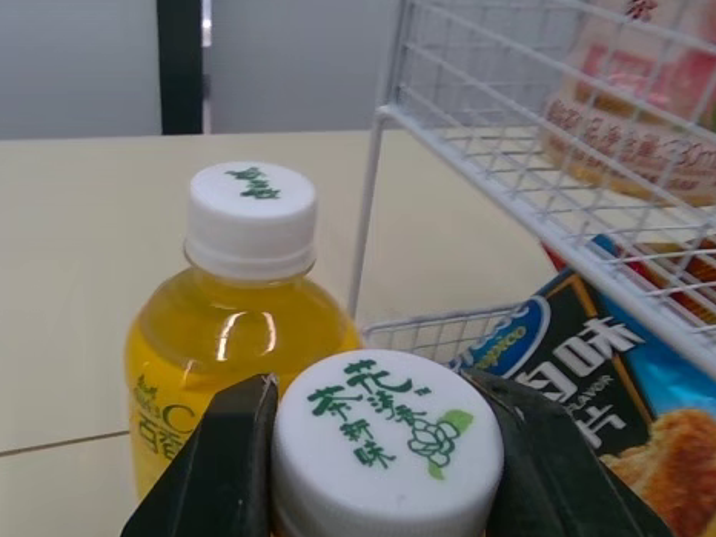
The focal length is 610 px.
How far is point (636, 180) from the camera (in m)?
0.157
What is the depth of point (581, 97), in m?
0.164
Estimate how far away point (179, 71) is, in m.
0.683
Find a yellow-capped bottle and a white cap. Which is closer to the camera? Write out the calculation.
Yellow-capped bottle: at (240, 316), depth ~ 13.9 cm
White cap: at (386, 443), depth ~ 7.7 cm
Comparison: 7.7 < 13.9
Closer to the camera: white cap
